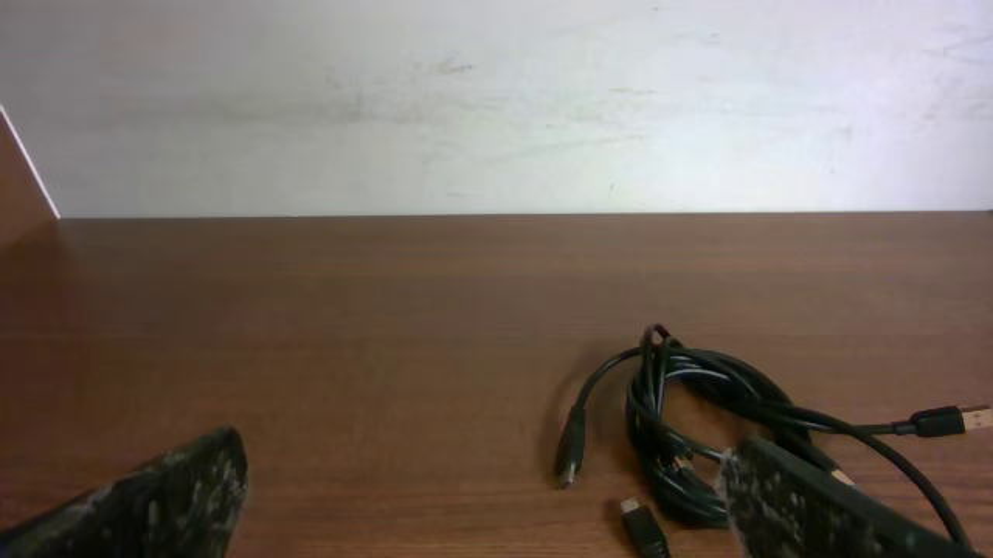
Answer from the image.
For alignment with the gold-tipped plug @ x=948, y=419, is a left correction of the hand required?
No.
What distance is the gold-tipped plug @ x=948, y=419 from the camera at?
Estimated at 12.4 inches.
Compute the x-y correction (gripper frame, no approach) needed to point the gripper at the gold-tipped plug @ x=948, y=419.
Move the gripper 11.2 inches right and 5.7 inches down.
